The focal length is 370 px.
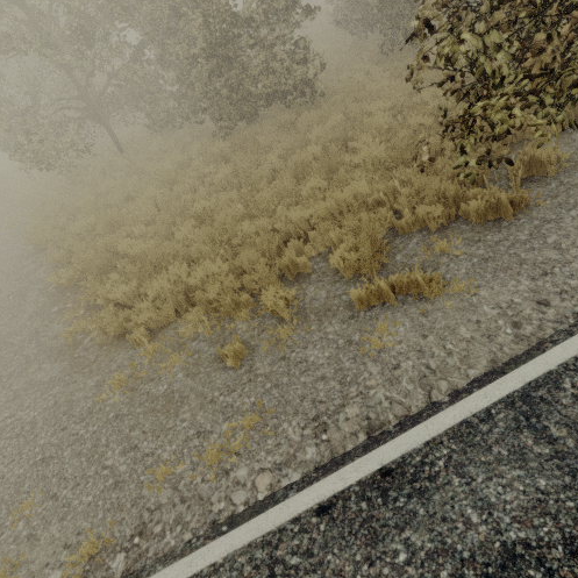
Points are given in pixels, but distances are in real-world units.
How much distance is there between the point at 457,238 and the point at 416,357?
6.81 ft

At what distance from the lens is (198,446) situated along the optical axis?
408 centimetres

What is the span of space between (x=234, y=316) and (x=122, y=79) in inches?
558

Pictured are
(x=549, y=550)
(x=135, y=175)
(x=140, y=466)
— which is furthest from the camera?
(x=135, y=175)

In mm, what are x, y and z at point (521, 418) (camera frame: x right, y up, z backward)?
(1867, -1035, -2823)

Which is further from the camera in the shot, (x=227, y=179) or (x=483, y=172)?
(x=227, y=179)

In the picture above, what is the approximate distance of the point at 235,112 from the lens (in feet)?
39.1

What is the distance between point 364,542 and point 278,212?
19.0 ft

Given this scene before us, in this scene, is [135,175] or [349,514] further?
[135,175]

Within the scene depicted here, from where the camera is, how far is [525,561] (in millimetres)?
2166

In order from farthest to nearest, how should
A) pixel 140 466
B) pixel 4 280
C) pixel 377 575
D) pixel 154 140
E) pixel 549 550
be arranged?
pixel 154 140 → pixel 4 280 → pixel 140 466 → pixel 377 575 → pixel 549 550

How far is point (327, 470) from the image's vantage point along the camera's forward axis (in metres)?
3.20

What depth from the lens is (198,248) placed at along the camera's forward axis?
24.2 ft

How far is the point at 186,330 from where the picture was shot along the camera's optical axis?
5.73 meters

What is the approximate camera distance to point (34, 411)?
5.74 metres

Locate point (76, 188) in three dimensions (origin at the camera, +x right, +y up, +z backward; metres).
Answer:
(-8.25, 3.88, -15.31)

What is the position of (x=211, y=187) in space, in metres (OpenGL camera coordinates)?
(-2.00, 2.63, -10.01)

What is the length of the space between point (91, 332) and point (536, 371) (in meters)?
7.20

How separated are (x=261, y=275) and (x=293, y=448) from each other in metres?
2.67

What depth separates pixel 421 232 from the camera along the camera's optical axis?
5.42 m

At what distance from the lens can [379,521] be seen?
2.68 m

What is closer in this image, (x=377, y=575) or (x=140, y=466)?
(x=377, y=575)

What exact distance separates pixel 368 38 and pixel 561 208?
16.5 m
